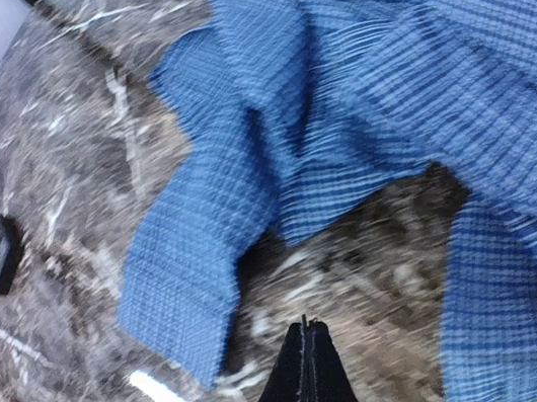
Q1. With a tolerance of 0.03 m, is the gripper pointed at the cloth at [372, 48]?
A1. No.

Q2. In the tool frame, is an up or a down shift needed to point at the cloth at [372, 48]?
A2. Up.

